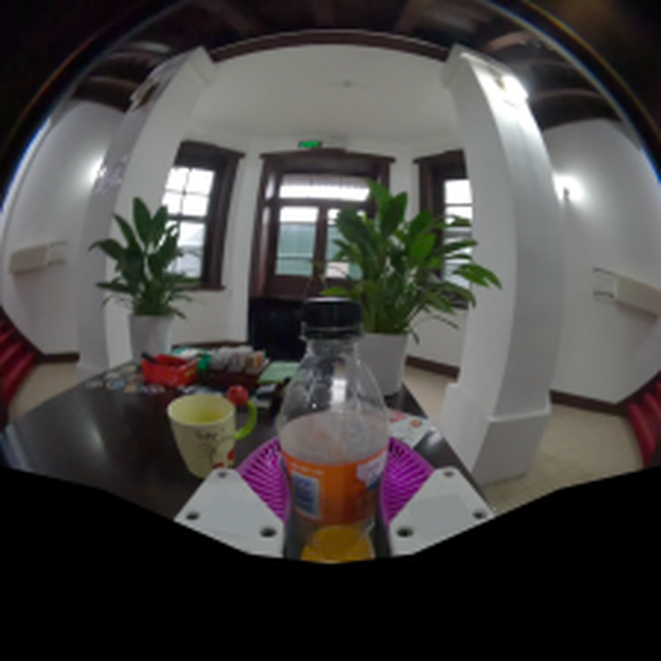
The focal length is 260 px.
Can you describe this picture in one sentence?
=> A gripper with purple pads is at a clear plastic bottle with an orange label, beside a dark table holding a mug, potted plants and small items, in a white room with dark-framed windows and a door.
What is the depth value of the dark door @ (308,237)?
=> 371 cm
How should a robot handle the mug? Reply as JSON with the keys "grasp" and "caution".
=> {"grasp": "Hold it by the handle or around the body", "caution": "Keep it upright in case there is liquid inside, and don't knock it against anything"}
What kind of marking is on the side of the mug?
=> Dark writing or drawn marks
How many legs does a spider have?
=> A spider has eight legs.
